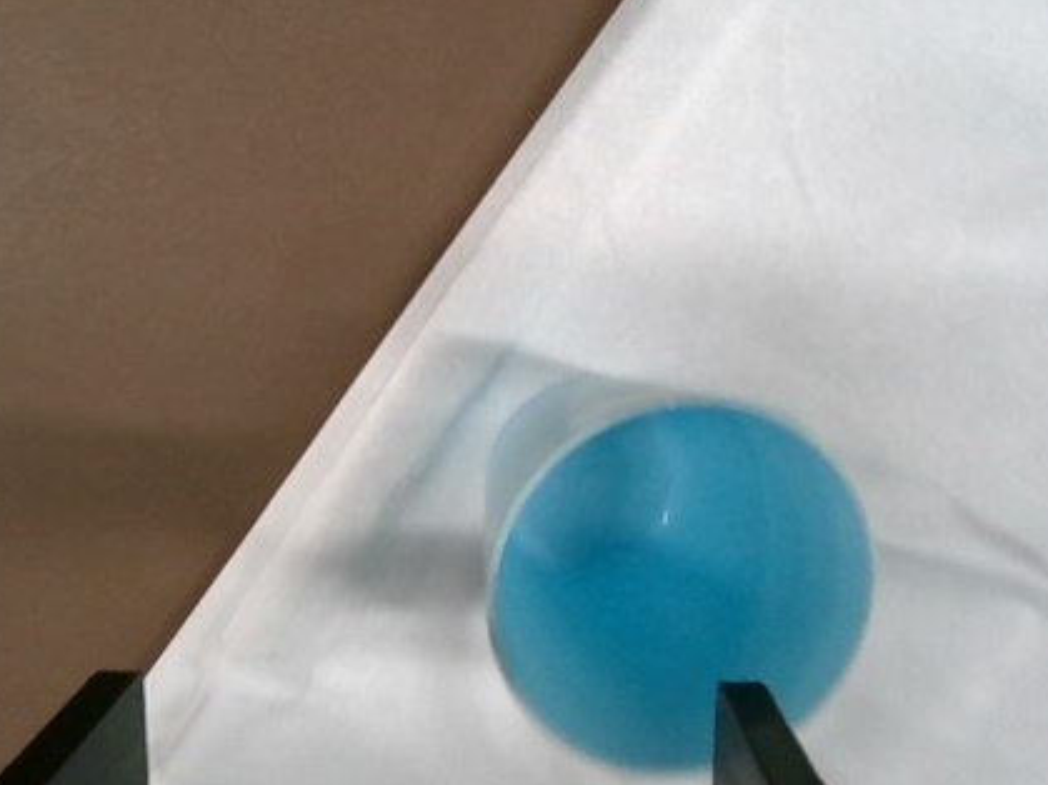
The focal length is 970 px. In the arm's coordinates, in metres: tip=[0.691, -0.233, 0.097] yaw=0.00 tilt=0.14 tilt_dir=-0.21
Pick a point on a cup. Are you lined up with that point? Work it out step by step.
Cup: pixel (679, 583)
Spot straight below the gripper: (404, 546)
Error right in the image ≈ 0.071 m
Error up in the image ≈ -0.009 m
Image right, in the arm's axes = (cos(yaw), sin(yaw)) = (cos(0.00), sin(0.00)) = (1.000, 0.000)
Image up, in the arm's axes = (-sin(yaw), cos(yaw)) = (0.000, 1.000)
Move = error right · image right + error up · image up = 0.071 · (1.000, 0.000) + (-0.009) · (0.000, 1.000) = (0.071, -0.009) m
New position = tip + move = (0.691, -0.233) + (0.071, -0.009) = (0.762, -0.242) m
Length of the move = √(0.071² + (-0.009)²) = 0.072 m
Lined up (within 0.02 m)? 0.072 ≥ 0.02, so no
